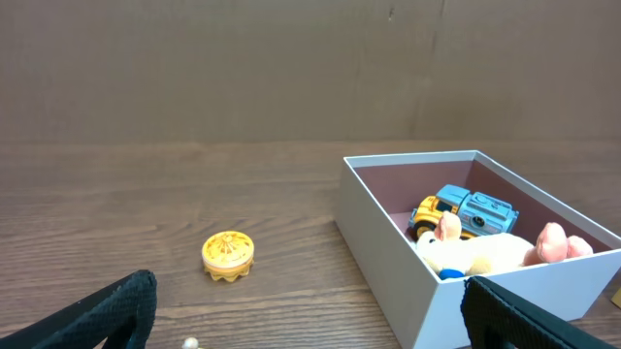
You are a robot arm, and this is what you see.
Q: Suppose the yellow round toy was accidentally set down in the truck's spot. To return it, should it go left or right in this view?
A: left
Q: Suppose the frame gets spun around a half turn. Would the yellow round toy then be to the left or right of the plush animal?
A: right
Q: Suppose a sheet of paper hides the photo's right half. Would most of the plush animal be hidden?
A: yes
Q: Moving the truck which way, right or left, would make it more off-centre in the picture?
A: right
